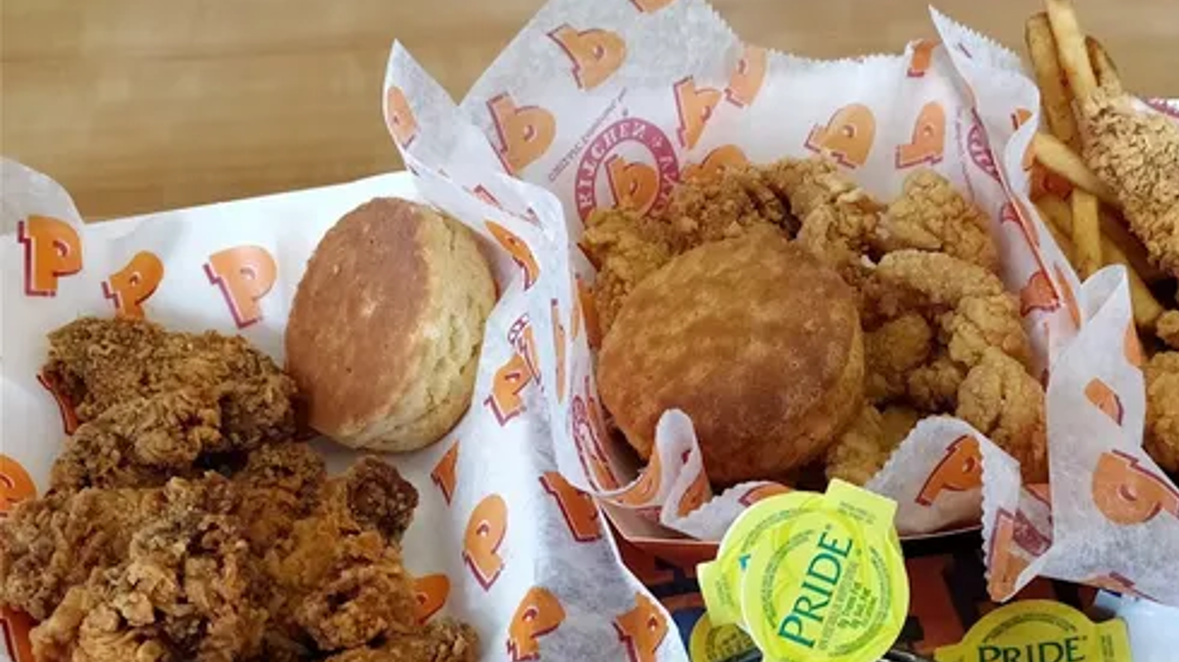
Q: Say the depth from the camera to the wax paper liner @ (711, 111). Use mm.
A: 683
